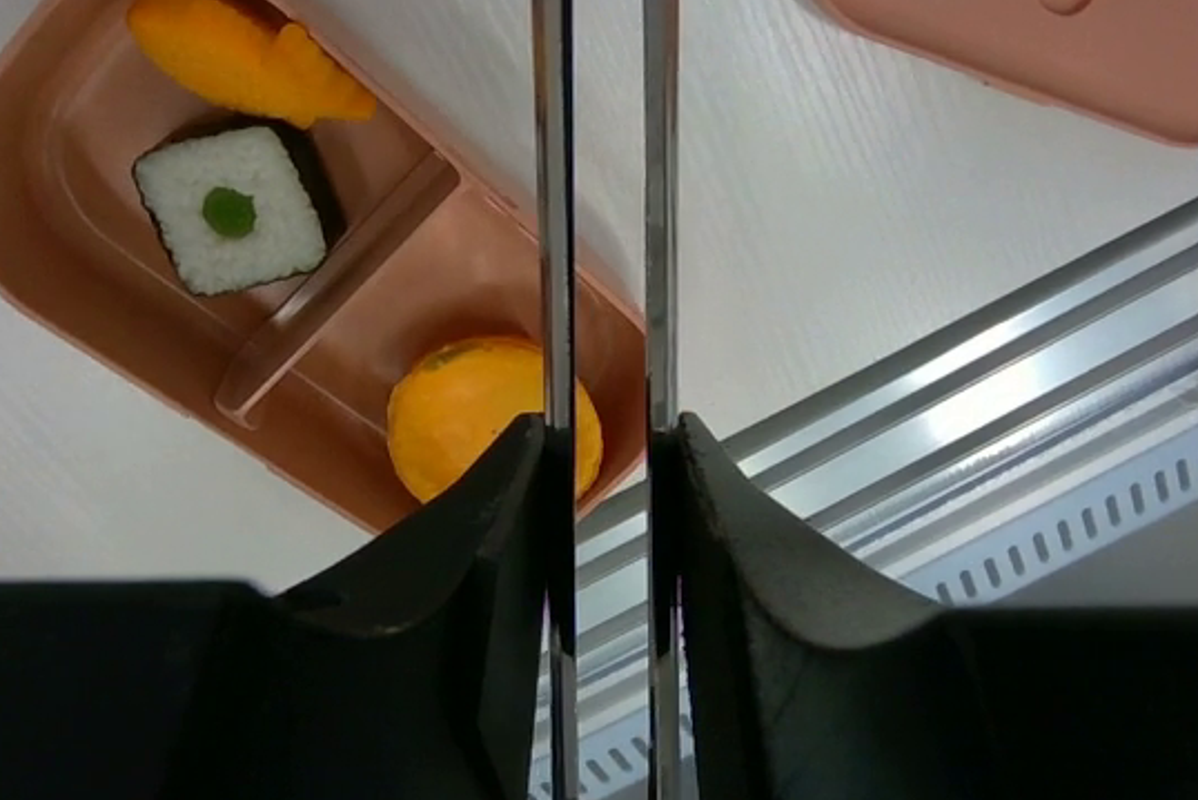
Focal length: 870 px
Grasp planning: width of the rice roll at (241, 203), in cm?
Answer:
4.5
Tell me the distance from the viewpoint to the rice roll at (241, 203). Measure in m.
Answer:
0.225
